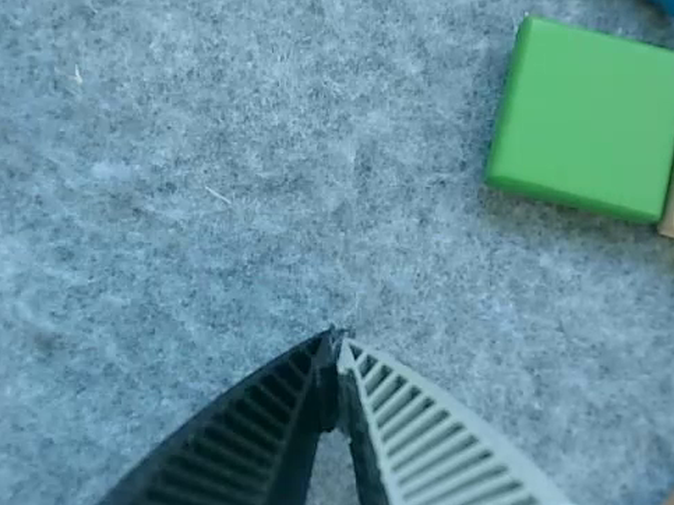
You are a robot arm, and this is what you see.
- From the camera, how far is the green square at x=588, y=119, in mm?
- ~123 millimeters
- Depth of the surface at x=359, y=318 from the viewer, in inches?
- ~5 inches
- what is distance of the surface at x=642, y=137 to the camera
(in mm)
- ~123 millimeters
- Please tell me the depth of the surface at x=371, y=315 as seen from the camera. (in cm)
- ~13 centimeters
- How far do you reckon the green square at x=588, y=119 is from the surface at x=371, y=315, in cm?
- ~6 centimeters
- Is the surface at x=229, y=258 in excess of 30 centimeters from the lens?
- No
